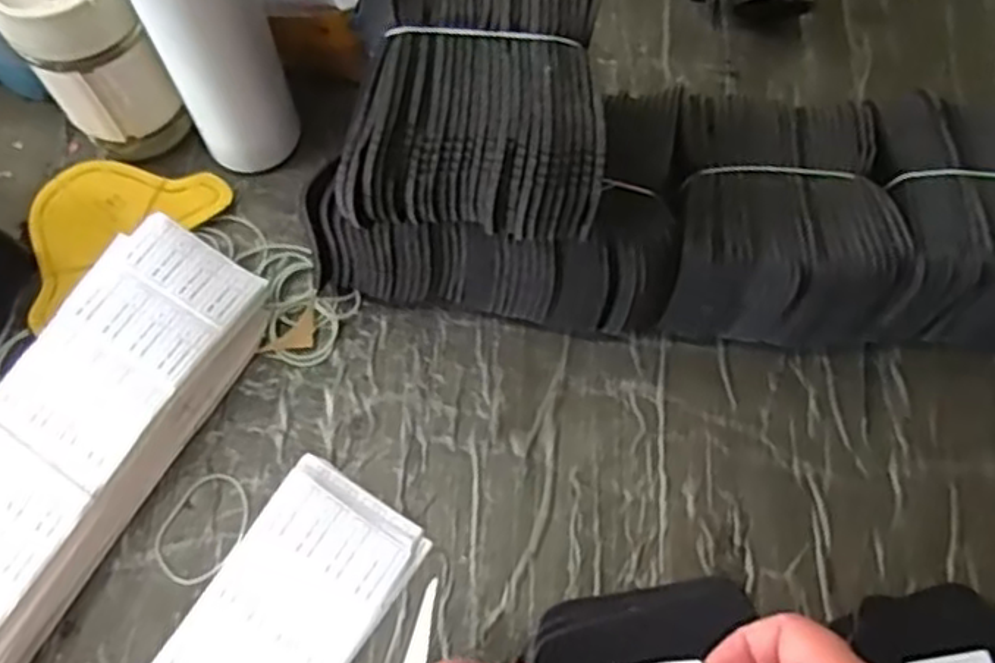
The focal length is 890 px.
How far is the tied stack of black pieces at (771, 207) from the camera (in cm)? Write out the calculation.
Opposite edges: (680, 252), (915, 252)
True span ≈ 14.0 cm
Span in the image = 915 − 680 = 235 px
Distance = focal length × true span / span in the image = 890 × 14.0 / 235 = 53.0 cm
